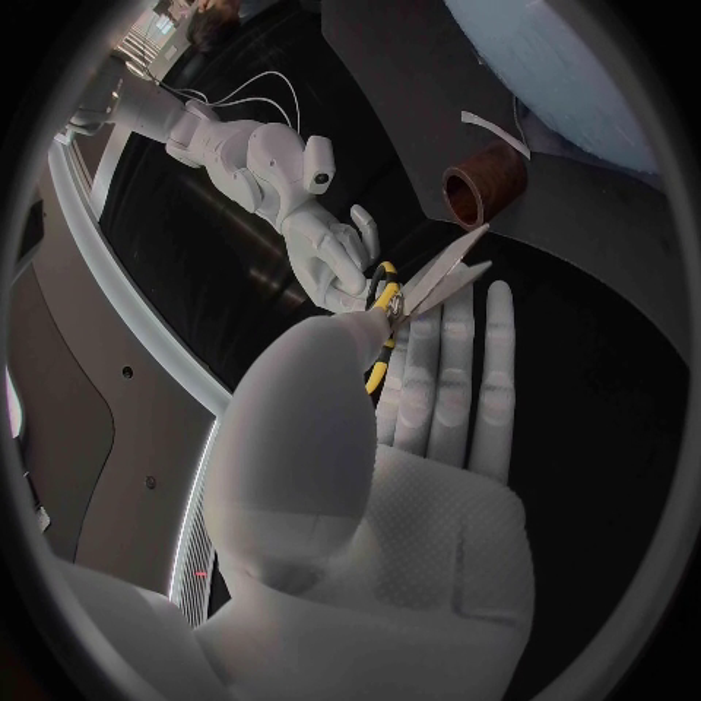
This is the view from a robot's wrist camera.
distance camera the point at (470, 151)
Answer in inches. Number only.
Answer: 10.0
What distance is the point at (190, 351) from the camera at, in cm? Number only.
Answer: 118.4
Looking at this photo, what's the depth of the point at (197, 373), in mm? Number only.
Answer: 1189
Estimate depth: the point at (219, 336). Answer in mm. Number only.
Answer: 1185
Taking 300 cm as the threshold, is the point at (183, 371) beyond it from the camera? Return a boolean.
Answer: False
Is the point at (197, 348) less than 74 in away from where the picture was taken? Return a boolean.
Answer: True
